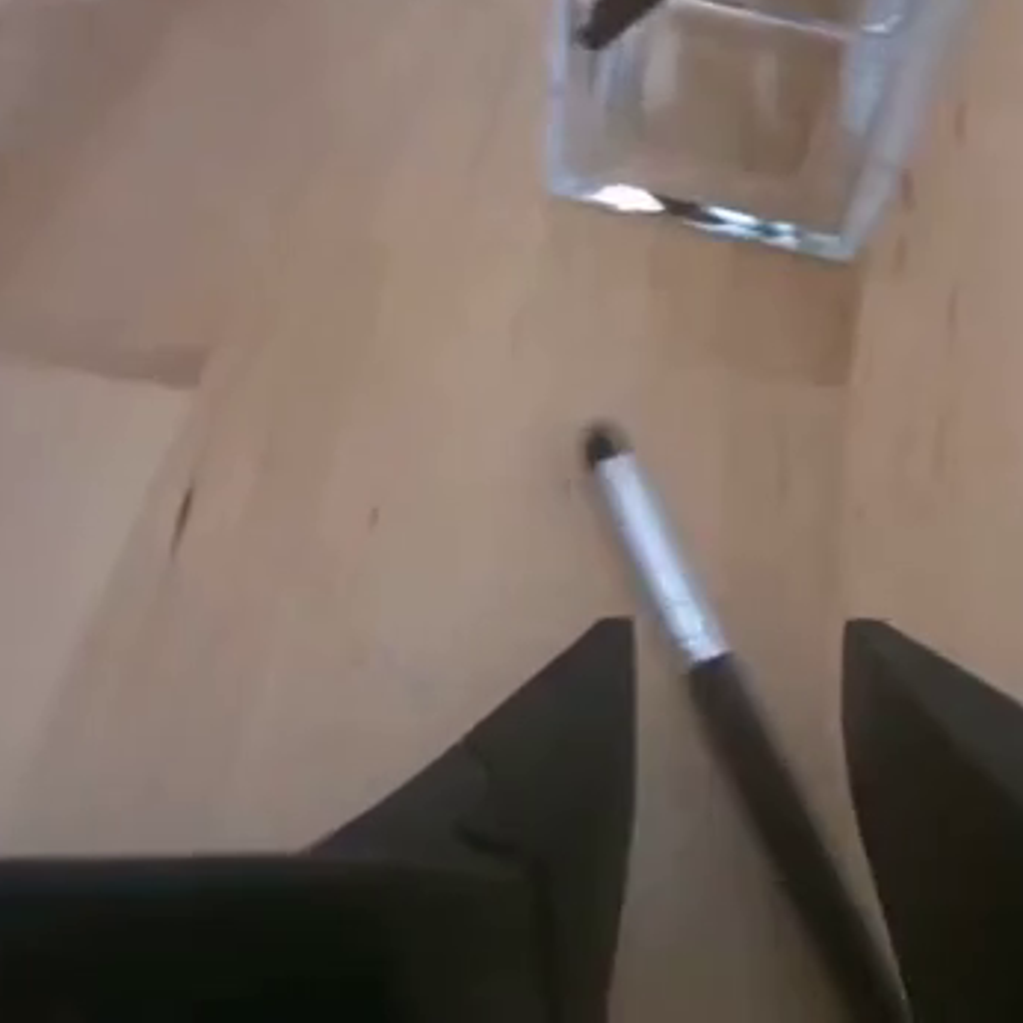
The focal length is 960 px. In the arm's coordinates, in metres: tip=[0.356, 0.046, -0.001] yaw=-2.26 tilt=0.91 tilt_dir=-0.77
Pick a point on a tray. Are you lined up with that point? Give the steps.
Tray: pixel (740, 107)
Where the gripper would land if lowered straight down: (729, 700)
Offset right in the image ~ 0.006 m
Offset up in the image ~ 0.112 m
Image right, in the arm's axes = (cos(yaw), sin(yaw)) = (cos(-2.26), sin(-2.26)) = (-0.636, -0.772)
Image up, in the arm's axes = (-sin(yaw), cos(yaw)) = (0.772, -0.636)
Move = offset right * image right + offset up * image up = 0.006 * (-0.636, -0.772) + 0.112 * (0.772, -0.636) = (0.083, -0.076) m
New position = tip + move = (0.356, 0.046) + (0.083, -0.076) = (0.439, -0.030) m
Distance to move = sqrt(0.083**2 + (-0.076)**2) = 0.113 m
Lined up (within 0.02 m)? 0.113 >= 0.02, so no
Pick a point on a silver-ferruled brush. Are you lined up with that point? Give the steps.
Silver-ferruled brush: pixel (666, 583)
Where the gripper would land if lowered straight down: (729, 700)
Offset right in the image ~ -0.008 m
Offset up in the image ~ 0.016 m
Image right, in the arm's axes = (cos(yaw), sin(yaw)) = (cos(-2.26), sin(-2.26)) = (-0.636, -0.772)
Image up, in the arm's axes = (-sin(yaw), cos(yaw)) = (0.772, -0.636)
Move = offset right * image right + offset up * image up = -0.008 * (-0.636, -0.772) + 0.016 * (0.772, -0.636) = (0.017, -0.004) m
New position = tip + move = (0.356, 0.046) + (0.017, -0.004) = (0.373, 0.042) m
Distance to move = sqrt(0.017**2 + (-0.004)**2) = 0.017 m
Lined up (within 0.02 m)? 0.017 < 0.02, so yes
